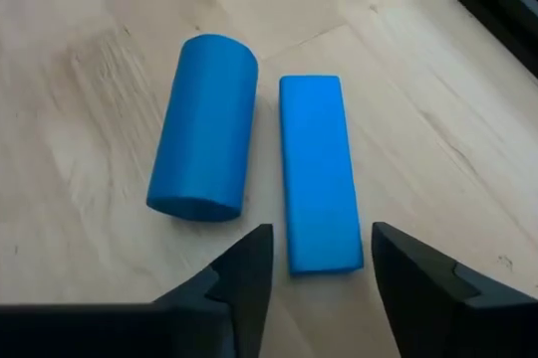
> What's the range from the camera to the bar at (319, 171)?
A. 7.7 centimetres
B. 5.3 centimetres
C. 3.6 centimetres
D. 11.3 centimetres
D
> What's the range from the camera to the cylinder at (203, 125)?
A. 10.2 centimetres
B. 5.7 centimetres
A
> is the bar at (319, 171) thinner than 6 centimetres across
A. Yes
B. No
A
